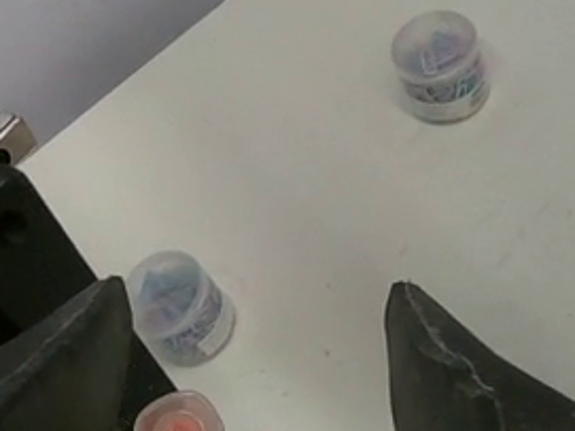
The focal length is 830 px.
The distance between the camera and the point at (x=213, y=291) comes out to 53 centimeters.
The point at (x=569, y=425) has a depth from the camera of 8 centimeters.
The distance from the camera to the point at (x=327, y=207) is 58 centimeters.
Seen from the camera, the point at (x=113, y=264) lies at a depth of 62 centimeters.
